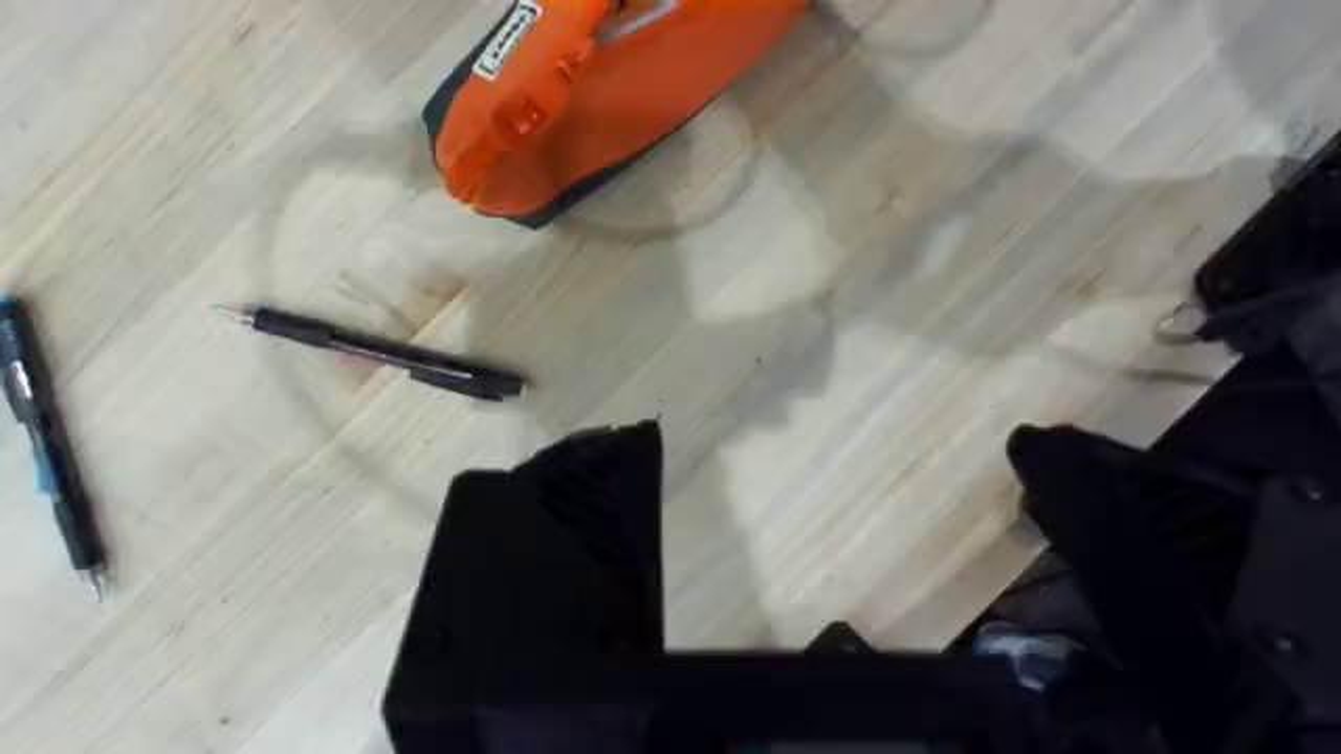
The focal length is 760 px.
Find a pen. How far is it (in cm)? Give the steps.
Position in the image: (382, 352)
Edges: (216, 306), (521, 393)
Size in pixels = √((521 − 216)² + (393 − 306)²) = 317 px
Physical size ≈ 14.8 cm
Distance from the camera = focal length × physical size ÷ size in pixels = 760 × 14.8 ÷ 317 = 35.5 cm
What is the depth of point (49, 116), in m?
0.33
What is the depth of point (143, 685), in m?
0.39
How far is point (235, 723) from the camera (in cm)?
39.8
